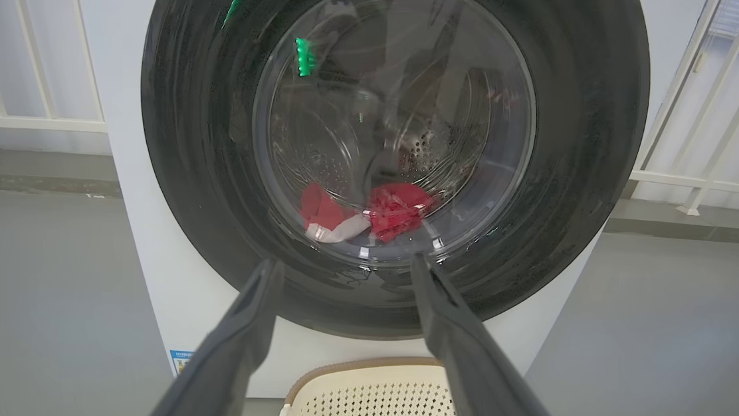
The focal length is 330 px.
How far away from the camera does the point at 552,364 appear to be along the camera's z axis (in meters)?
0.678

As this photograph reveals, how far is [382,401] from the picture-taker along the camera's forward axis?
502 millimetres

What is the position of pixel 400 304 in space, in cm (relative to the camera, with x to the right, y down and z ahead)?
(3.6, 11.6, 39.7)

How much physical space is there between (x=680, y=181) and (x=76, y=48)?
2046 mm

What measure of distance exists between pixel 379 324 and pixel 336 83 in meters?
0.286

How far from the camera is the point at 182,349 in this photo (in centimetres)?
46.4

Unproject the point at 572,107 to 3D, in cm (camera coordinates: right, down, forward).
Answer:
(18.6, -9.2, 30.5)

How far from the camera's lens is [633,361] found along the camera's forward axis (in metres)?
0.712

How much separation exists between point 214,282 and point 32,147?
116.6 cm

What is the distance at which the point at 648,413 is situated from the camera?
60.2cm

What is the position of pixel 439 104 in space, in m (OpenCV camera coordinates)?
(0.079, -0.118, 0.378)

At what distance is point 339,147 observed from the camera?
1.348ft

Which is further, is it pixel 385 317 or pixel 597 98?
pixel 385 317

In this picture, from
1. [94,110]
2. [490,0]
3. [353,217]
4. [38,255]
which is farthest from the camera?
[94,110]

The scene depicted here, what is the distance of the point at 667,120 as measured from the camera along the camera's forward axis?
1133 mm

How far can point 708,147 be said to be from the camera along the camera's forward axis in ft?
3.847

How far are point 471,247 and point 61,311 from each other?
78.9cm

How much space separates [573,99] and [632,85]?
0.150 ft

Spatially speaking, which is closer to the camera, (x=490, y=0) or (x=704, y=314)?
(x=490, y=0)

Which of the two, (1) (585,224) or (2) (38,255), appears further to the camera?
(2) (38,255)

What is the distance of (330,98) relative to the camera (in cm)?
36.8

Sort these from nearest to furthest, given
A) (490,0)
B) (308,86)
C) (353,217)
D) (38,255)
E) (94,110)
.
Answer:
(490,0), (308,86), (353,217), (38,255), (94,110)

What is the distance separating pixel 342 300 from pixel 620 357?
69.2 centimetres
